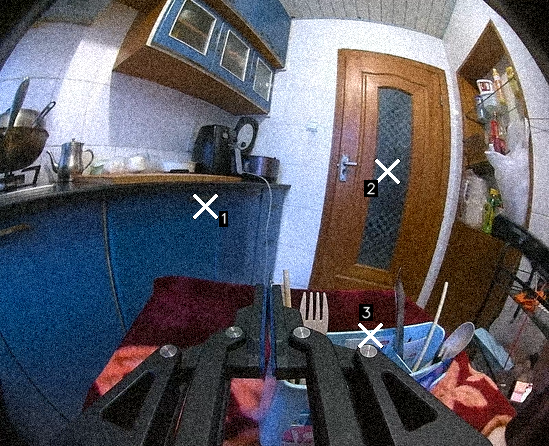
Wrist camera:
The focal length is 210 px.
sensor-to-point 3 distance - 16.6 cm.
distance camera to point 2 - 118.9 cm.
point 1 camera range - 73.2 cm.
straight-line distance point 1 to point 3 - 68.2 cm.
